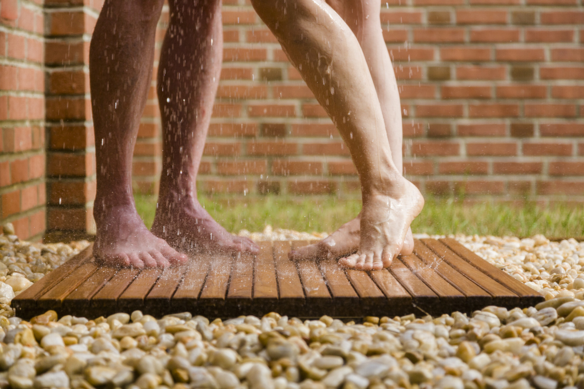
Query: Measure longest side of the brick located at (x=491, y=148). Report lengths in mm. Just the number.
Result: 189
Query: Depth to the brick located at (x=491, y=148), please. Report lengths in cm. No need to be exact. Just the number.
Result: 317
